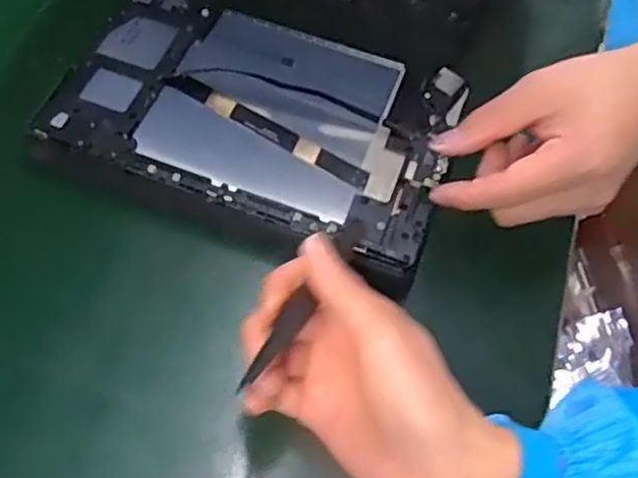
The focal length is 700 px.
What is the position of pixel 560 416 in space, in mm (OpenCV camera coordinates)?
(112, 83, 329)

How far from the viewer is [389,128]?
0.427 meters

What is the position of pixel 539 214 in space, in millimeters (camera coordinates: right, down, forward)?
(118, -13, 376)

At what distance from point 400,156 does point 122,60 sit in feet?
0.613

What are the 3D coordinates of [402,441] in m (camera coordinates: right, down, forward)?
(0.034, 0.083, 0.285)

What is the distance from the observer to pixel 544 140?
0.363m

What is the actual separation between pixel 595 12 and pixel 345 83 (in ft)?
0.734

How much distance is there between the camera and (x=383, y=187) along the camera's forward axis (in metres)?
0.409

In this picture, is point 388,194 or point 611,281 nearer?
point 388,194

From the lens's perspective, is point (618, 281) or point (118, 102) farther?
point (618, 281)

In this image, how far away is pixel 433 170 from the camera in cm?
41.9

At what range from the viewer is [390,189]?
1.338 feet

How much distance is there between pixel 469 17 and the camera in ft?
1.530

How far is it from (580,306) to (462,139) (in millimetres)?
581

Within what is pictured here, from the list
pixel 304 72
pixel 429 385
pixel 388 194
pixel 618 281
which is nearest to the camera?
pixel 429 385

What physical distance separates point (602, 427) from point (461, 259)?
0.134 meters

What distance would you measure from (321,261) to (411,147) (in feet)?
0.496

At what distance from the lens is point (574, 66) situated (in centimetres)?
35.8

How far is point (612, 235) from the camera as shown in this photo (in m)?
0.868

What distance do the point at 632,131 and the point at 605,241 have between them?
21.57 inches

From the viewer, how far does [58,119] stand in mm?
412

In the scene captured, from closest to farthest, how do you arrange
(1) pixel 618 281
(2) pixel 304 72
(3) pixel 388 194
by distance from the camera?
(3) pixel 388 194, (2) pixel 304 72, (1) pixel 618 281

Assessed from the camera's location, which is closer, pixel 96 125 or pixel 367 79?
pixel 96 125
